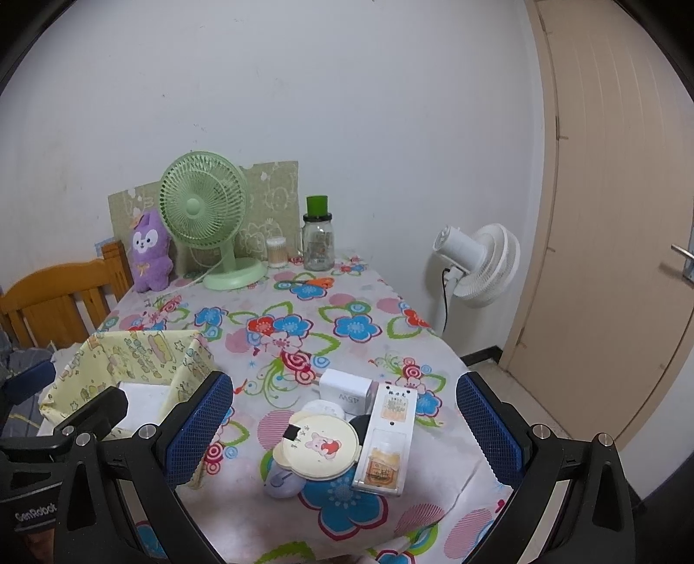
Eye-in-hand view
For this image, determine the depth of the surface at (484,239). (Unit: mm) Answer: About 763 mm.
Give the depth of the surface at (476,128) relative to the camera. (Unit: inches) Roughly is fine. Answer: 29 in from the camera.
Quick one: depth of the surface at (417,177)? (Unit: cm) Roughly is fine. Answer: The camera is 78 cm from the surface at (417,177).
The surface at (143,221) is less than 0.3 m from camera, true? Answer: No
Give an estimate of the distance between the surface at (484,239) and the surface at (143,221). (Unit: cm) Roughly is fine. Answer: I get 103 cm.
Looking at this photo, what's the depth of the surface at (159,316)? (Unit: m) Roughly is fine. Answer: Estimated at 0.48 m.
